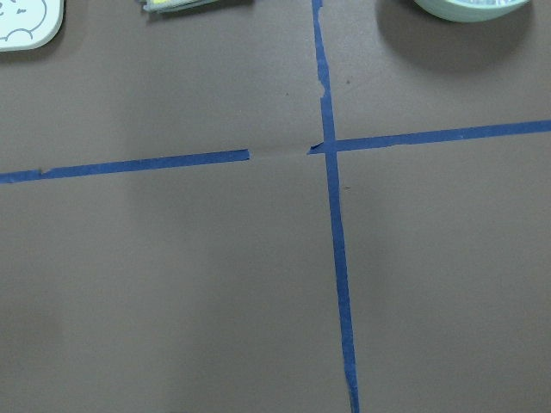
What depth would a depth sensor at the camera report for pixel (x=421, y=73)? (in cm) Its depth is about 35.2 cm.
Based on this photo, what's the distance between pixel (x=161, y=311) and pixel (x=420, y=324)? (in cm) Around 21.9 cm.
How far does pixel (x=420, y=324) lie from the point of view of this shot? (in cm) Estimated at 32.7 cm.
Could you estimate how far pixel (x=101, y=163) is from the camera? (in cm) The camera is 36.4 cm from pixel (x=101, y=163).
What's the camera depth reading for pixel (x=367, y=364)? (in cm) Depth: 32.7 cm.
